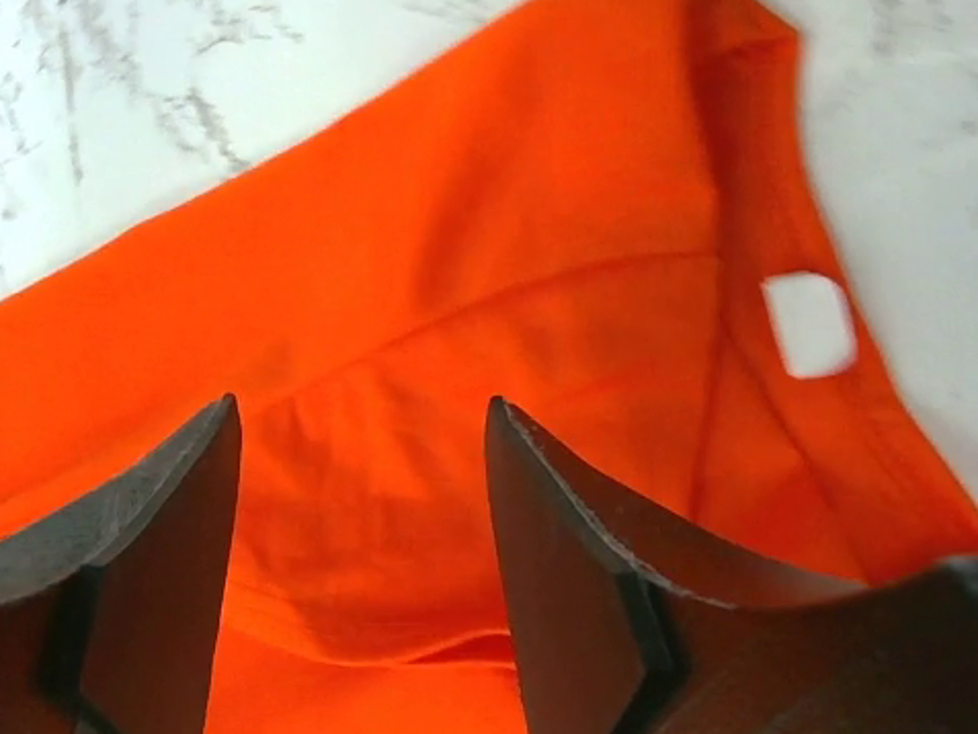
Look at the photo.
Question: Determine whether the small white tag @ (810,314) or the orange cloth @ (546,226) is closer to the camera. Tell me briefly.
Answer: The small white tag, by the look of it.

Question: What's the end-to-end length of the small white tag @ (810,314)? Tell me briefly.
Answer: 26 mm, roughly.

